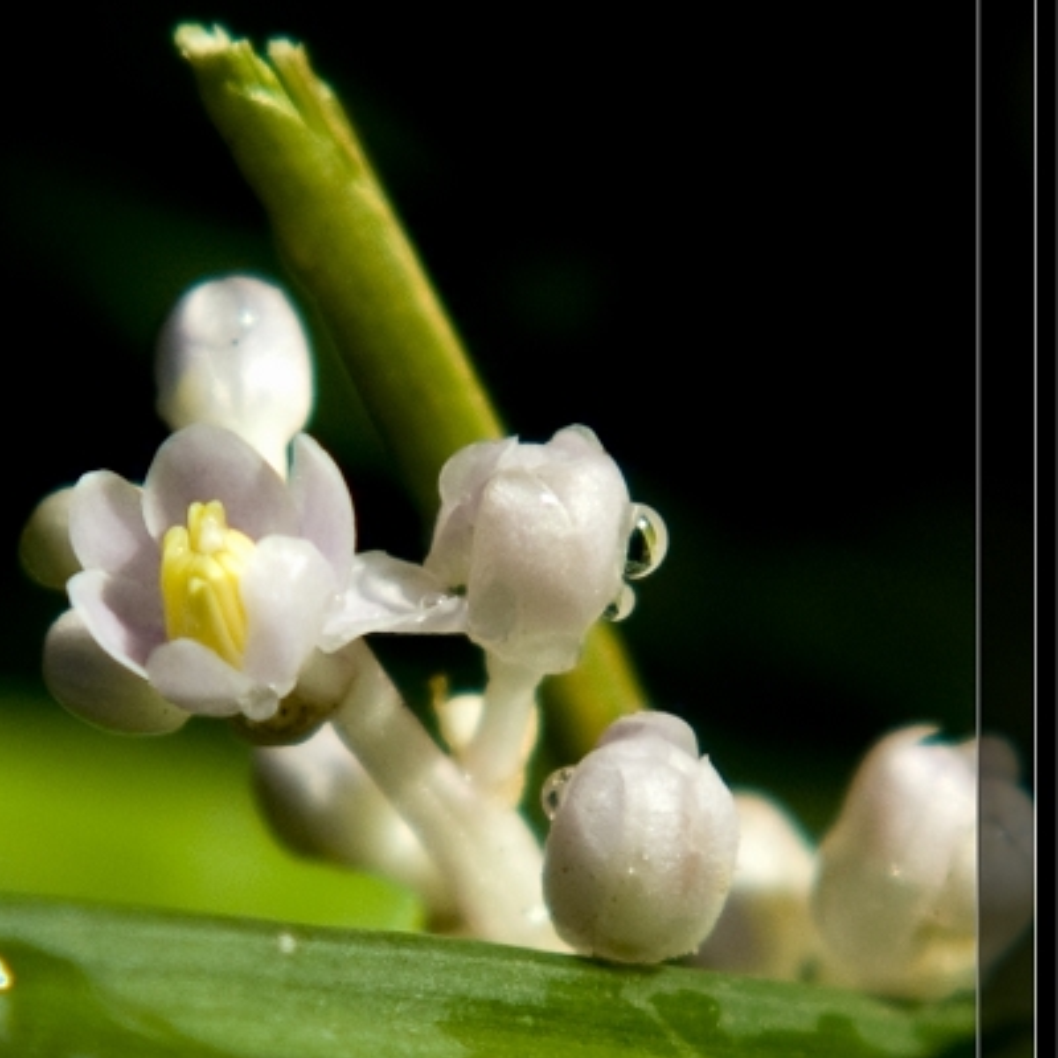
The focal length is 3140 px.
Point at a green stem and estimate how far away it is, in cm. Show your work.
Location: (376, 300)
Edge pixels: (218, 30), (604, 723)
Size in the image = √((604 - 218)² + (723 - 30)²) = 793 px
Real size ≈ 1.9 cm
Depth = focal length · real size / size in the image = 3140 · 1.9 / 793 = 7.5 cm
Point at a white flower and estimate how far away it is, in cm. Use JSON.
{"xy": [220, 588], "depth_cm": 7.4}
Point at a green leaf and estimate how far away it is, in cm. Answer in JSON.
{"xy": [411, 1030], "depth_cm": 7.2}
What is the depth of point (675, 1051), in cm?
7.2
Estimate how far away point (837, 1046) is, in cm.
7.3
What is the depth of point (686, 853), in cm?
7.3
